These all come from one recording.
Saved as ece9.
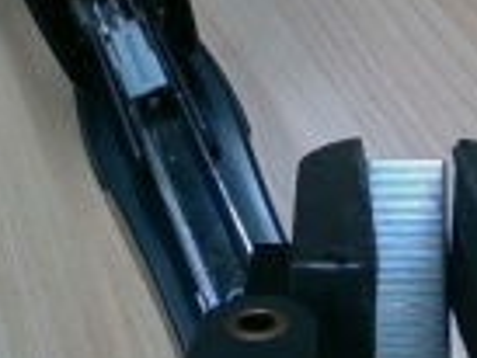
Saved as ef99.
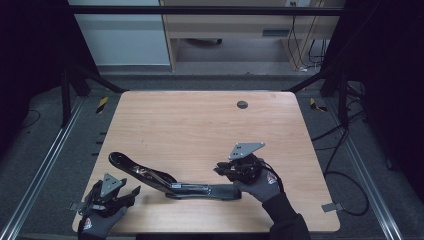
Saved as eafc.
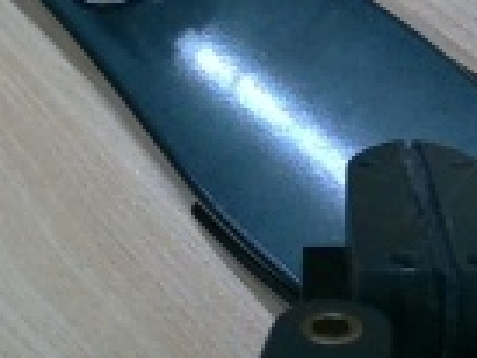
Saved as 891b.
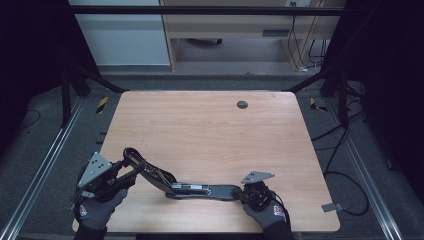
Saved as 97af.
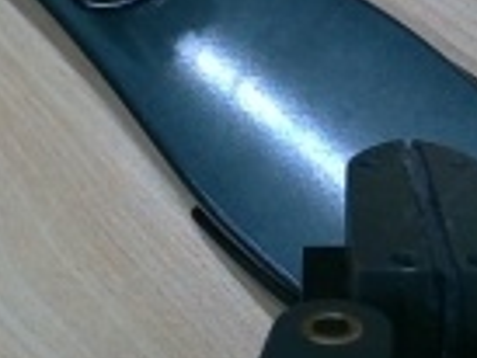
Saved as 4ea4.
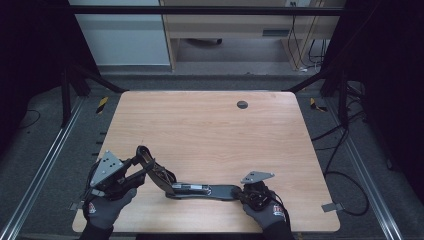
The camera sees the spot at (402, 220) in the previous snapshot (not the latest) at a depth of 8.3 centimetres.
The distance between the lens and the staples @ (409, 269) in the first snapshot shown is 9.8 centimetres.
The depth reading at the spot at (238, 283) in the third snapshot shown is 13.4 centimetres.
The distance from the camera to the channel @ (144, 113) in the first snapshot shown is 23.2 centimetres.
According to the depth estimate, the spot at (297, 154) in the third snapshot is 12.6 centimetres from the camera.
